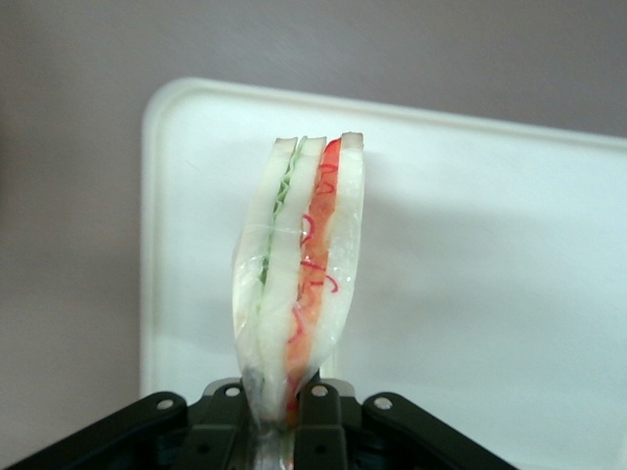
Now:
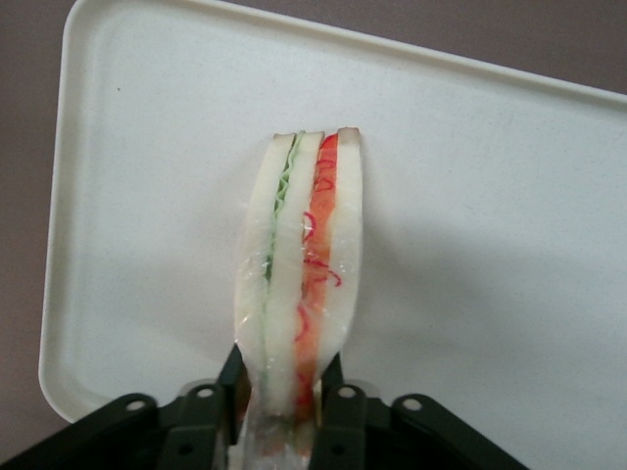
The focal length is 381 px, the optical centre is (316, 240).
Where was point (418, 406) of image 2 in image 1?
on the gripper
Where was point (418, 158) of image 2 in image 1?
[454, 201]
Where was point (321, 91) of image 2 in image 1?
[371, 156]
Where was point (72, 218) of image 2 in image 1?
[165, 277]
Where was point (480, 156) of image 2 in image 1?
[503, 195]
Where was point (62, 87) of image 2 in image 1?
[151, 173]
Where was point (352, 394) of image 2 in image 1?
on the gripper
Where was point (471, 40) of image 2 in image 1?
[490, 106]
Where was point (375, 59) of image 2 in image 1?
[413, 127]
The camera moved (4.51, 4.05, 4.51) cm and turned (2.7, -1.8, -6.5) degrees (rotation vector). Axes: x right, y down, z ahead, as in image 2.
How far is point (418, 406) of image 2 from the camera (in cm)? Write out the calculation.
In image 1: it moves with the camera, so can't triangulate
Depth ~ 10.6 cm
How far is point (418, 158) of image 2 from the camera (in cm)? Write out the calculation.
In image 1: (454, 201)
Lens distortion: small
With the camera's turn undone = (454, 201) rotated by (-2.7, 1.8, 6.5) degrees = (470, 235)
Disparity in y = 235 - 158 = 77 px
Pixels from centre = 235 - 240 = -5 px
Depth = (focal length * move down - pixels from centre * move ahead) / disparity = (381 * 4.05 - (-5) * 4.51) / 77 = (1543.05 - (-22.55)) / 77 = 1565.6 / 77 = 20.3 cm
